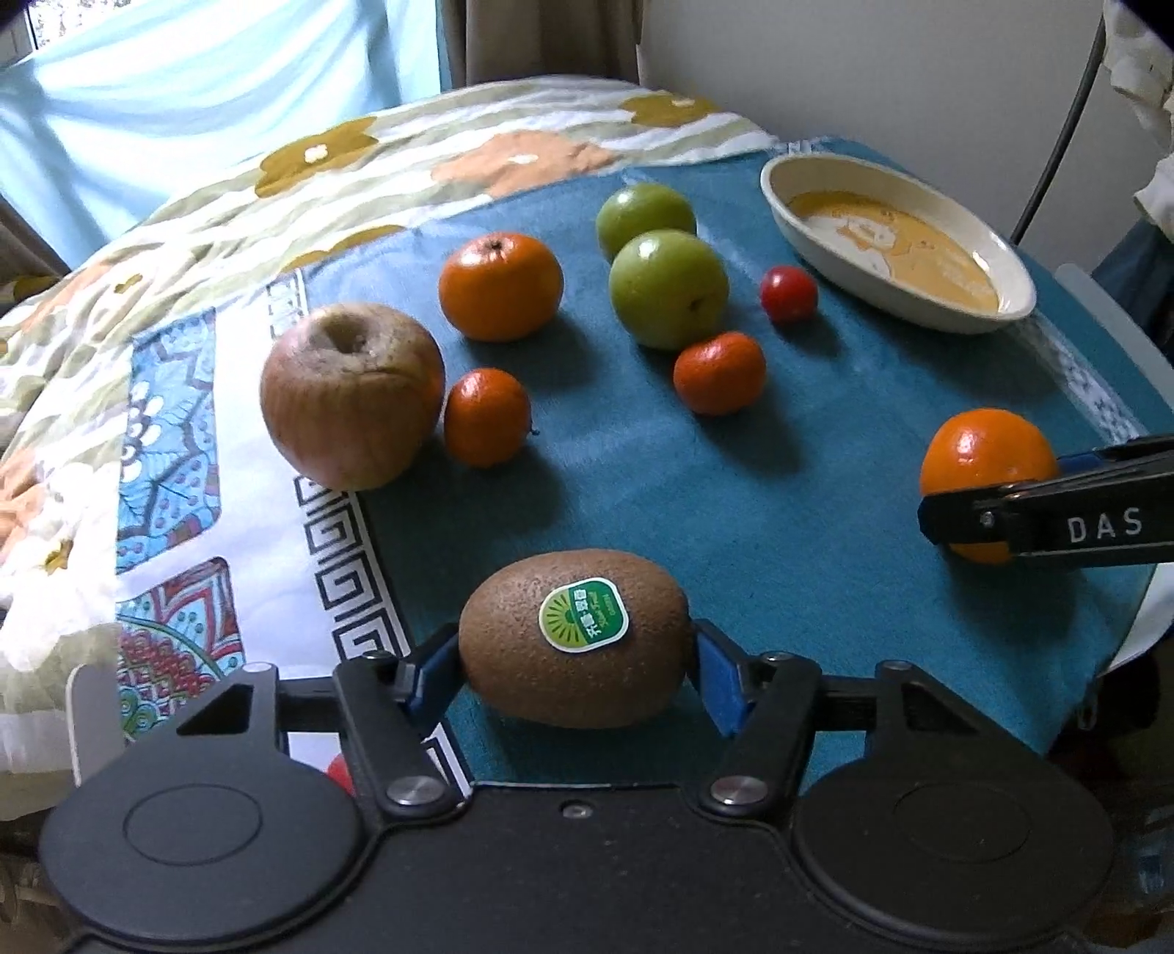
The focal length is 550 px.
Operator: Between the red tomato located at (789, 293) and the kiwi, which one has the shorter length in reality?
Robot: red tomato
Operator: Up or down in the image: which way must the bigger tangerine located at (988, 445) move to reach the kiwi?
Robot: down
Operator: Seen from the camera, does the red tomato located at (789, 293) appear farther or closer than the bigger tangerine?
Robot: farther
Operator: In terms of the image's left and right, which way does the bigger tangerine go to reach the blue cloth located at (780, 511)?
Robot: left
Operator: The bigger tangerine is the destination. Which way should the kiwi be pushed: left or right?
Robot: right
